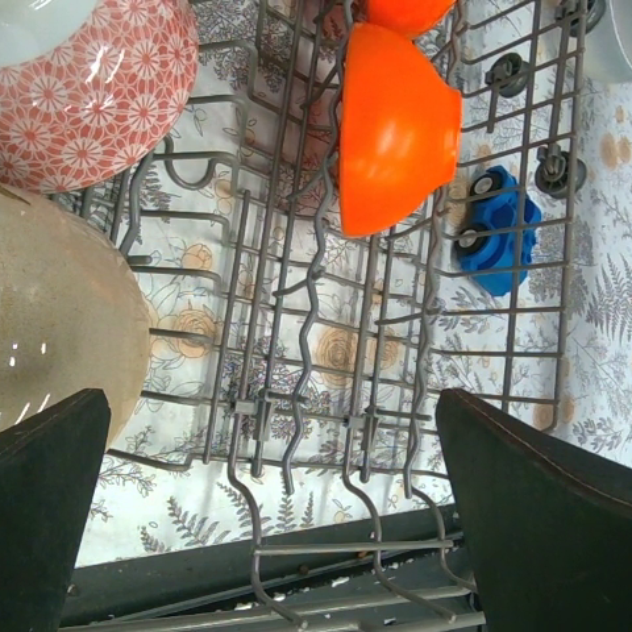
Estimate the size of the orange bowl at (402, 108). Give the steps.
Actual size ≈ 9.2 cm
Edge pixels: (396, 221), (404, 38)
Apparent size = sqrt((404 - 396)^2 + (221 - 38)^2) = 183 px
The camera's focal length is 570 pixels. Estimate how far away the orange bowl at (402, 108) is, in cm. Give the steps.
Distance from the camera = focal length * actual size / apparent size = 570 * 9.2 / 183 = 28.7 cm
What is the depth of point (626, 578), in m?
0.07
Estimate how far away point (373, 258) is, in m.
0.37
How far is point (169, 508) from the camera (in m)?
0.29
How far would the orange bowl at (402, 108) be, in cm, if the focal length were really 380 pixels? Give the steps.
Distance from the camera = focal length * actual size / apparent size = 380 * 9.2 / 183 = 19.1 cm
